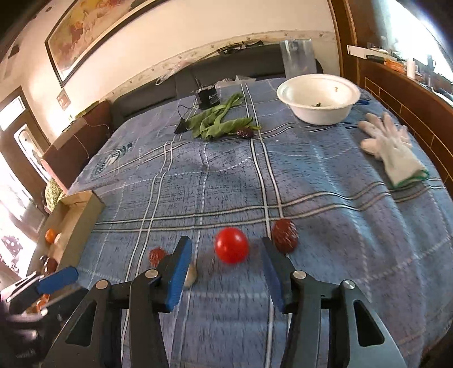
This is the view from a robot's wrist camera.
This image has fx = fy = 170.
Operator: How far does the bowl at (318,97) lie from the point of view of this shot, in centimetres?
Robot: ~26.2 centimetres.
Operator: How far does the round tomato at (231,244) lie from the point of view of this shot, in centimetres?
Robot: ~13.0 centimetres.
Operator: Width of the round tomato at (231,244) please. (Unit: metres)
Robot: ~0.028 metres.
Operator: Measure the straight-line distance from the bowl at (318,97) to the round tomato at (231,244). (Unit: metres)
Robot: ~0.317 metres.
